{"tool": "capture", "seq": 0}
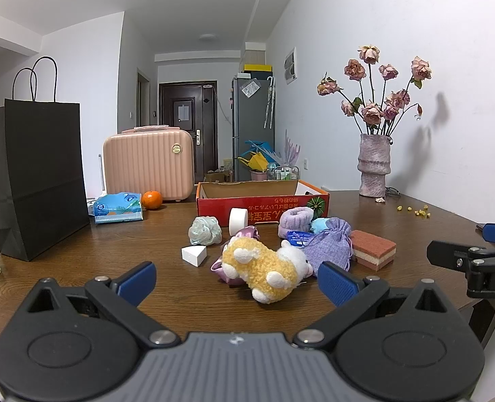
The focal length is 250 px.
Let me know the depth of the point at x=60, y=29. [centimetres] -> 209.1cm
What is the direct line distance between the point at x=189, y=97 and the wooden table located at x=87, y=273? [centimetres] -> 490.0cm
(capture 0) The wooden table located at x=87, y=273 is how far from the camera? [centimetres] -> 35.2cm
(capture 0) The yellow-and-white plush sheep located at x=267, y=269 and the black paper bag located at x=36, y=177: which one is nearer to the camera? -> the yellow-and-white plush sheep
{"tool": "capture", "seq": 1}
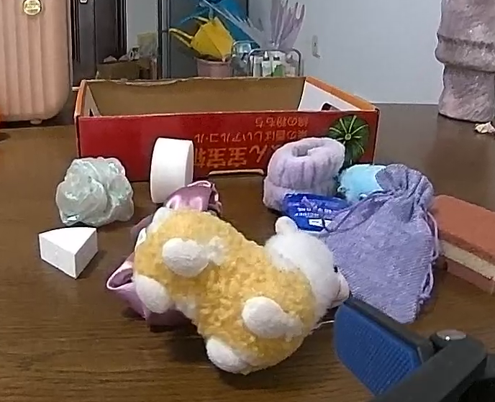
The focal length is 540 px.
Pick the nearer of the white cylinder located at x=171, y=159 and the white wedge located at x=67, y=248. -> the white wedge
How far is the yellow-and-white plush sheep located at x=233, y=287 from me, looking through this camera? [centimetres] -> 26.0cm
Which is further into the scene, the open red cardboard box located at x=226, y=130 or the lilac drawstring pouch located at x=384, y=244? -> the open red cardboard box
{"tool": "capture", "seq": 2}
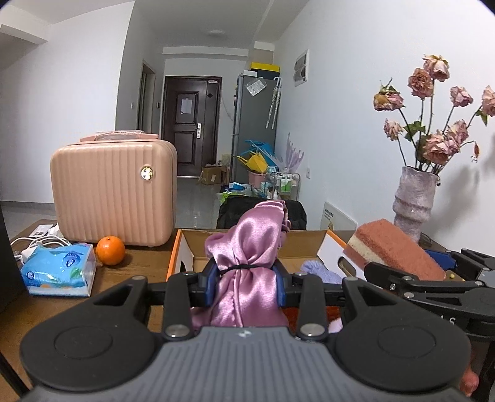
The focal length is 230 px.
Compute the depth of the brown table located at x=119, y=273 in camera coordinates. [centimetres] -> 38.5cm
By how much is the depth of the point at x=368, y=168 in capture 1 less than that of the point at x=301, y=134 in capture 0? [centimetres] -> 182.5cm
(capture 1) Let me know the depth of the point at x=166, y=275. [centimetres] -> 26.1cm
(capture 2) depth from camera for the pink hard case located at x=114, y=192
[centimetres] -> 42.1cm
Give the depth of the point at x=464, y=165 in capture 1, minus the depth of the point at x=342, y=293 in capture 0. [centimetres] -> 53.4cm
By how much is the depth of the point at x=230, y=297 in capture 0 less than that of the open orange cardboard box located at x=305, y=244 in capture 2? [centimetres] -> 17.6cm
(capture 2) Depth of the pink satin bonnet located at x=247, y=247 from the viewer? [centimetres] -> 13.5cm
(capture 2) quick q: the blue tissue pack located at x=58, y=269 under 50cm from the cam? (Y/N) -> Y
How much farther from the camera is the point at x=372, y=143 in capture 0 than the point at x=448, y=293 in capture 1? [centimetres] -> 47.5cm
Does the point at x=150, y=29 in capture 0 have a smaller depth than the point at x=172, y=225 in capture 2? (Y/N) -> N
